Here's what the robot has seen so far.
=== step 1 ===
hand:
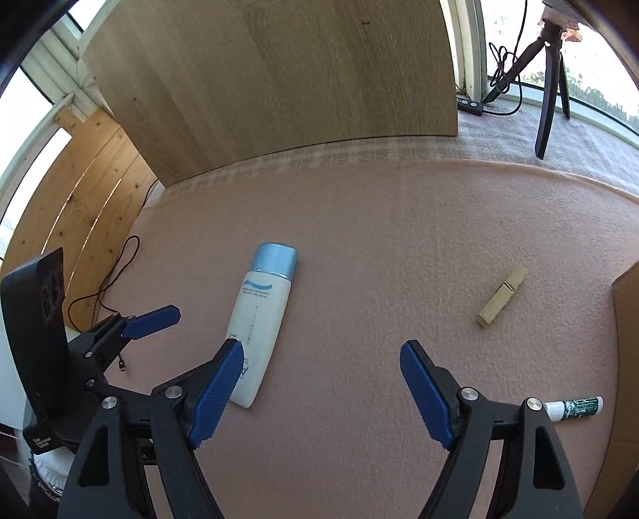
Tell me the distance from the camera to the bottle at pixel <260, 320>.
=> 19.2 centimeters
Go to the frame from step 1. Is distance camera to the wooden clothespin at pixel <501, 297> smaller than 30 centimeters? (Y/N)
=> Y
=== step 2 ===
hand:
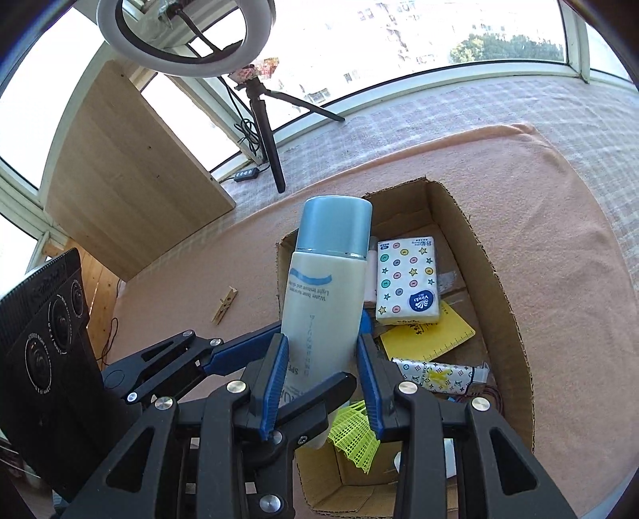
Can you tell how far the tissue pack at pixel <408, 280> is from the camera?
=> 19.6 centimeters
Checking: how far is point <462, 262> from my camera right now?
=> 19.4 centimeters
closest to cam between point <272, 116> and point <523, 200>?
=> Point <523, 200>
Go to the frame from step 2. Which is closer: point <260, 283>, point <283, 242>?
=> Point <283, 242>
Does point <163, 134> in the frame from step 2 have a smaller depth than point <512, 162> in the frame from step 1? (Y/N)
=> N
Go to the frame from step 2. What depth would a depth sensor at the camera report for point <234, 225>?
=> 40.9 centimeters
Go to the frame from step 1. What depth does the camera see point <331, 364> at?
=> 18.3 centimeters
